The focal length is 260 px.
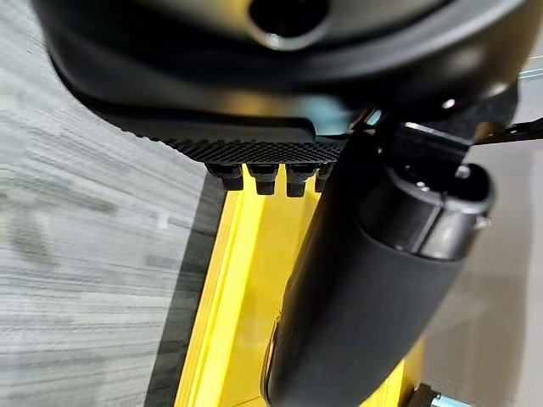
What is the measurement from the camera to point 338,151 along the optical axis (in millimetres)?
87

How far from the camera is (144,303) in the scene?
0.646 meters

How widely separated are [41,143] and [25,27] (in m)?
0.208

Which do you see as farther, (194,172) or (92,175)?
(194,172)

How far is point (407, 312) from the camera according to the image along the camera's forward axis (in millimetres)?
74

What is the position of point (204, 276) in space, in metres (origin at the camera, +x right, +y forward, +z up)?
(-0.245, 0.788, -0.195)

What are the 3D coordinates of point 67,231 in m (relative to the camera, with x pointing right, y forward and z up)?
(-0.438, 0.520, -0.038)

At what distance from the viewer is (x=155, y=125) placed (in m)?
0.064

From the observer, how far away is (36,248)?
1.588 ft

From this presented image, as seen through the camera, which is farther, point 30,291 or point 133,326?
point 133,326

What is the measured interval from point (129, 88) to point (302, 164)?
89mm

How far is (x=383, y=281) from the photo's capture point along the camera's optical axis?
70 millimetres

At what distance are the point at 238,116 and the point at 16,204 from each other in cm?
61.6

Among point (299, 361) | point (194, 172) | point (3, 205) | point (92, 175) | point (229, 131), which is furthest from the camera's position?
point (194, 172)

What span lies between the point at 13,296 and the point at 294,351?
24.65 inches

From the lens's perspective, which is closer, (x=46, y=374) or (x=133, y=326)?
(x=46, y=374)

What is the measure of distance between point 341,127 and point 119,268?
0.682m

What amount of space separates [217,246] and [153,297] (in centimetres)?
21.3

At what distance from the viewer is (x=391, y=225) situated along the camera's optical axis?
6.2 centimetres

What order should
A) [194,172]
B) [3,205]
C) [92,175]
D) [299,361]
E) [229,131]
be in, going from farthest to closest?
[194,172] → [92,175] → [3,205] → [299,361] → [229,131]

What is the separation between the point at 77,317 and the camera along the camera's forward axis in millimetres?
538

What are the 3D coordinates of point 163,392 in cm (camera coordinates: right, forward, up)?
(-32.7, 69.7, -48.6)

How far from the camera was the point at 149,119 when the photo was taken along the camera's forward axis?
62 mm
